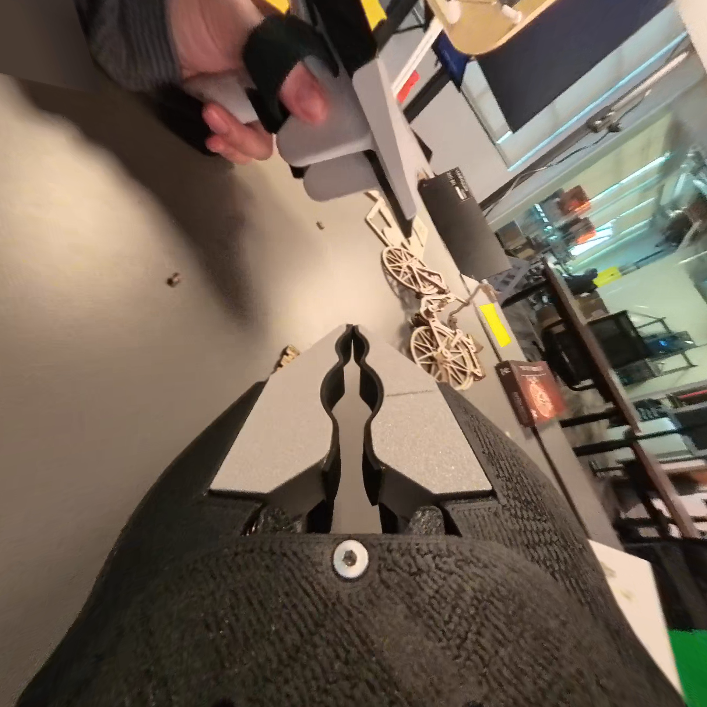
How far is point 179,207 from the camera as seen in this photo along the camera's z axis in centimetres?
16.2

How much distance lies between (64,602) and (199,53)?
235mm

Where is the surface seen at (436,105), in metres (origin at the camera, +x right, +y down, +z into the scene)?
(0.920, -2.749, 3.288)

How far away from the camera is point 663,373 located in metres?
4.45

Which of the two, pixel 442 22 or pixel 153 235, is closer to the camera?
pixel 153 235

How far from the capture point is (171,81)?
6.37 inches

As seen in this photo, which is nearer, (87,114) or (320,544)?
(320,544)

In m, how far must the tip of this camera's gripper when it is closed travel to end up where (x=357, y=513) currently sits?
0.10

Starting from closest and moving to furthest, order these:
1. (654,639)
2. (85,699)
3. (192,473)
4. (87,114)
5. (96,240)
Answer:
1. (85,699)
2. (192,473)
3. (96,240)
4. (87,114)
5. (654,639)

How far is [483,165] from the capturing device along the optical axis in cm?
422.9

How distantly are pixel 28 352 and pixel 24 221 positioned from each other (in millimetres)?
54

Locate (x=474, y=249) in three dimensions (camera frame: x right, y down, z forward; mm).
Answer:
(238, -205, 584)

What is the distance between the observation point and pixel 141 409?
11.3cm

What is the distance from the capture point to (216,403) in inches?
5.24

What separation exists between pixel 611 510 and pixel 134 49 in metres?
4.80

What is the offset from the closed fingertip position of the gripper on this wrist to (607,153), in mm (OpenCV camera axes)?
(3435, -2690, 3854)

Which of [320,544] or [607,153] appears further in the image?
[607,153]

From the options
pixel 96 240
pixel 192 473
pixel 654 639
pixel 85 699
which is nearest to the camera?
pixel 85 699

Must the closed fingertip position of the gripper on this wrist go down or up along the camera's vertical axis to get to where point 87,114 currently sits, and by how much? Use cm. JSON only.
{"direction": "up", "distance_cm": 10.4}

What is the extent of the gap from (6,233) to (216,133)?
112 mm

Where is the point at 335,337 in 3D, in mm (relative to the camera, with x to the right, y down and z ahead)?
(-7, -7, 120)

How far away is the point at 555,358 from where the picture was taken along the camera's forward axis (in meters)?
2.57

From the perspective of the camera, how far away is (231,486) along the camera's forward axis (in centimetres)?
6.6

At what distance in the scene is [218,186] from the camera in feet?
0.62

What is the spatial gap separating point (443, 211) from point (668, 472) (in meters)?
4.97

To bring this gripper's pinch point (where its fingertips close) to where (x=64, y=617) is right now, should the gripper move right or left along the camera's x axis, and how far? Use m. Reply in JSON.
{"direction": "left", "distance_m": 0.079}

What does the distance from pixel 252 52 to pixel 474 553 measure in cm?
19.9
